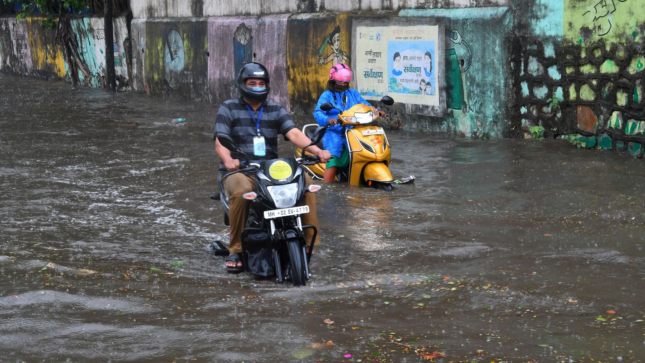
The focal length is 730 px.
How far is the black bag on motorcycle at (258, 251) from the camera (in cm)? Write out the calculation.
Endpoints: (257, 230), (260, 276)
Real size ≈ 34.2 cm
Size in the image = √((260 - 257)² + (276 - 230)²) = 46 px
Depth = focal length × real size / size in the image = 730 × 34.2 / 46 = 542.7 cm
